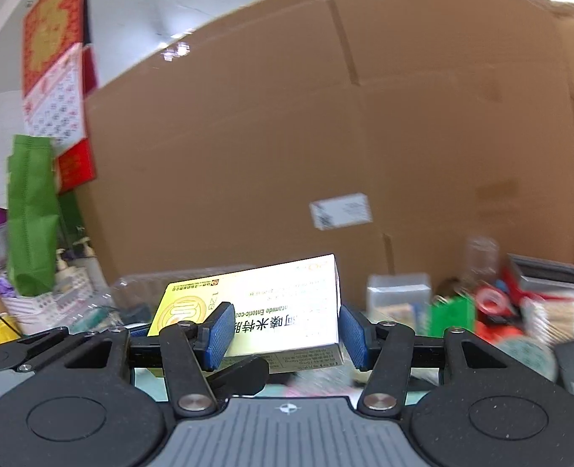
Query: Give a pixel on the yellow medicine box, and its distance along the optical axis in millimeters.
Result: column 262, row 315, 146 millimeters
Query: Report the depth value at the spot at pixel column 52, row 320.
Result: 593 millimeters
